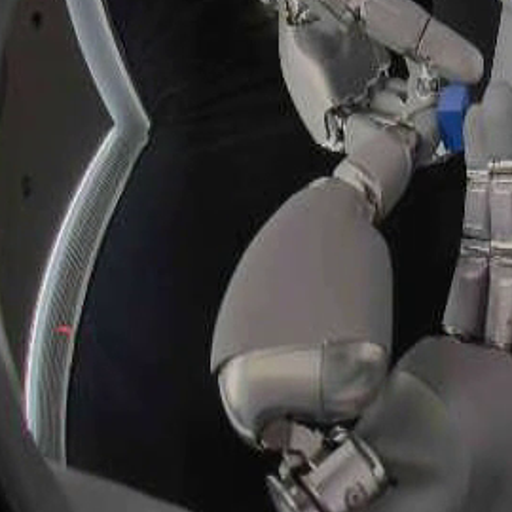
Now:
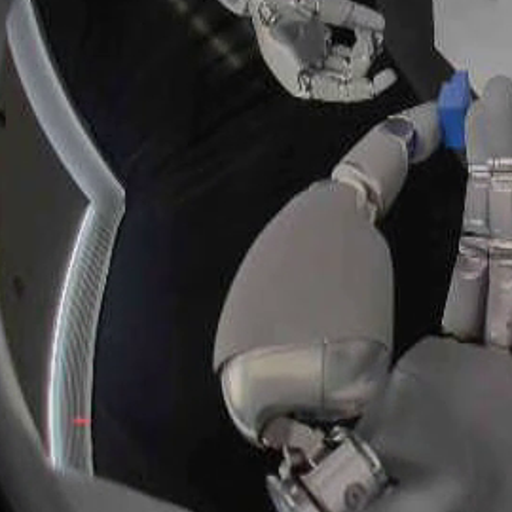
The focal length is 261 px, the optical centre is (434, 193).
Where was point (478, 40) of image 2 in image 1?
out of view
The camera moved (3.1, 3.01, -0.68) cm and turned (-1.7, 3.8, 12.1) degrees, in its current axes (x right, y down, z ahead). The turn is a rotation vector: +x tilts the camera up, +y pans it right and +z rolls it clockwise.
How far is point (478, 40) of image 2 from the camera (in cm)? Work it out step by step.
Match in image 1: out of view, so can't triangulate
Depth: about 28.5 cm
